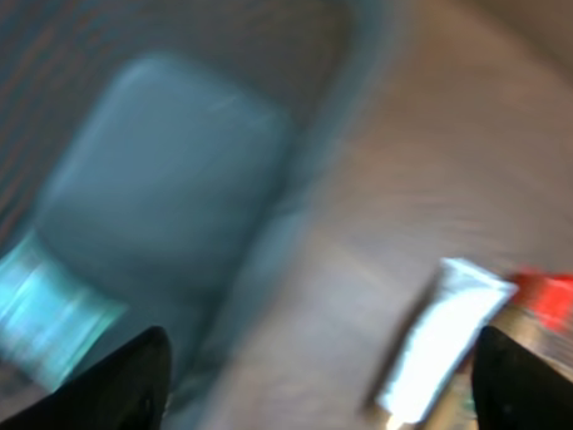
> Would you say the pale green soft packet is left or right of the gripper? Return JSON.
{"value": "left"}
> gripper pushed 20 inches where it points... still short of the pale green soft packet? Return JSON.
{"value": false}
